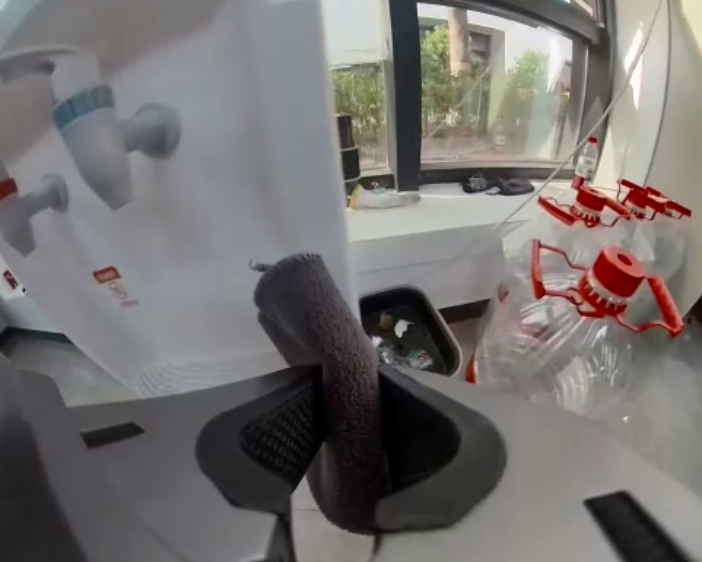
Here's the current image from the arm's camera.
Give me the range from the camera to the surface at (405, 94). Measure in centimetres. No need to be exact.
48 centimetres
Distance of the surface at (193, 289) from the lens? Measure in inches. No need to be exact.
6 inches
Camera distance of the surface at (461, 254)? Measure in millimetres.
540 millimetres
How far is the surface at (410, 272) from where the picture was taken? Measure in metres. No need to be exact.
0.57 metres
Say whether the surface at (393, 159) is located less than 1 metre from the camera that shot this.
yes
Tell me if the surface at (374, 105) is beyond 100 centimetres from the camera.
no
